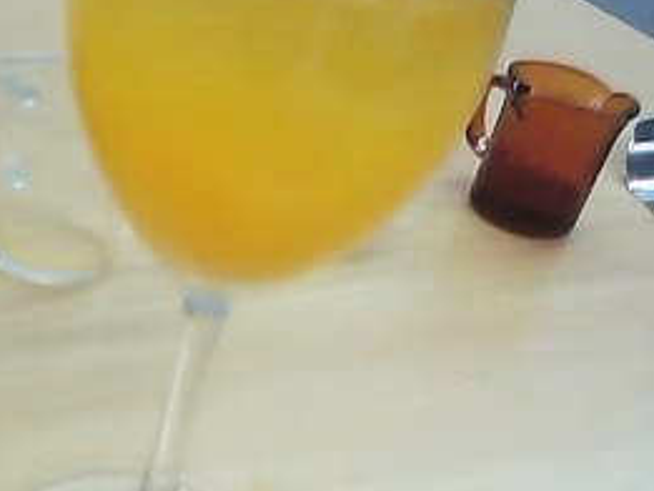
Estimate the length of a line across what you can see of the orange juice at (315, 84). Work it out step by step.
Actual span ~ 6.9 cm
Endpoints: (71, 24), (463, 121)
Span in pixels = sqrt((463 - 71)**2 + (121 - 24)**2) = 404 px
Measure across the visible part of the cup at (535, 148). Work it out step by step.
Actual span ~ 7.8 cm
Endpoints: (496, 223), (577, 71)
Span in pixels = sqrt((577 - 496)**2 + (223 - 71)**2) = 172 px
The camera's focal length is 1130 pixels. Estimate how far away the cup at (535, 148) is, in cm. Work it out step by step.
Depth = focal length * actual span / span in pixels = 1130 * 7.8 / 172 = 51.2 cm
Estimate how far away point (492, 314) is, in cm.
44.4
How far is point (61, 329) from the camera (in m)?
0.373
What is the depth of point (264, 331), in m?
0.398
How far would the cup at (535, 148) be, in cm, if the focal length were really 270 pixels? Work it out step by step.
Depth = focal length * actual span / span in pixels = 270 * 7.8 / 172 = 12.2 cm
